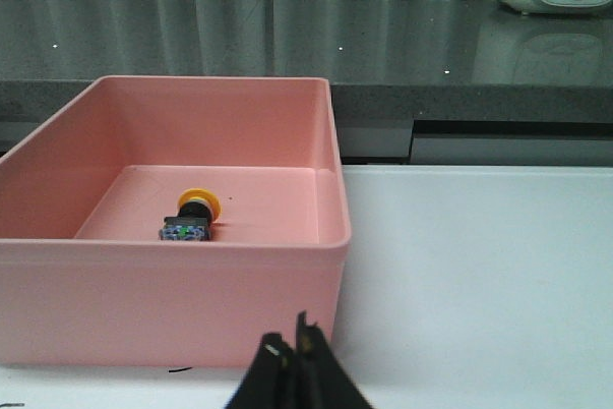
For the next grasp on the pink bin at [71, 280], shift left or shift right?
Answer: left
Along the approach vector, what's the offset from the TCP to the pink bin in centimetres? Roughly is fine.
Answer: about 15 centimeters
